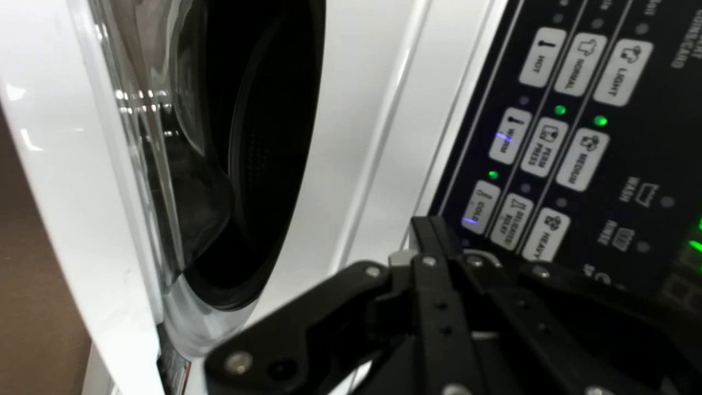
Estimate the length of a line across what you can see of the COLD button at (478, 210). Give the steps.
True size ≈ 2.3 cm
Edge pixels: (470, 230), (490, 184)
Apparent size = √((490 - 470)² + (230 - 184)²) = 50 px
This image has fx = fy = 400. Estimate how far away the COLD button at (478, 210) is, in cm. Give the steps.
Distance = focal length · true size / apparent size = 400 · 2.3 / 50 = 18.4 cm
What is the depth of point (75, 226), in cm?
22.4
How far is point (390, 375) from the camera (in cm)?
8.5
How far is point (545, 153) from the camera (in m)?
0.17
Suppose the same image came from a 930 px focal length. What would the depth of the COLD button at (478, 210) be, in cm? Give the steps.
Distance = focal length · true size / apparent size = 930 · 2.3 / 50 = 42.8 cm
